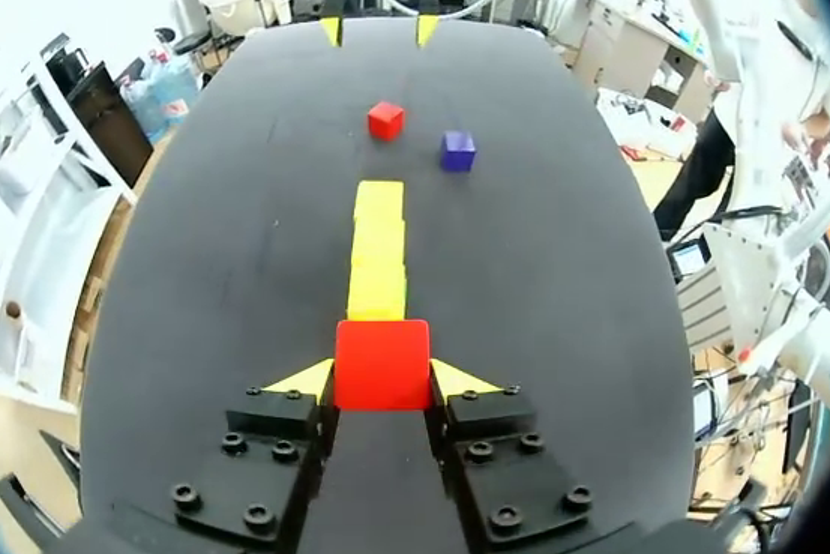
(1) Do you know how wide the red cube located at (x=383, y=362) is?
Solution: 32 millimeters
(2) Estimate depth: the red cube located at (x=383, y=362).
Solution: 98 millimeters
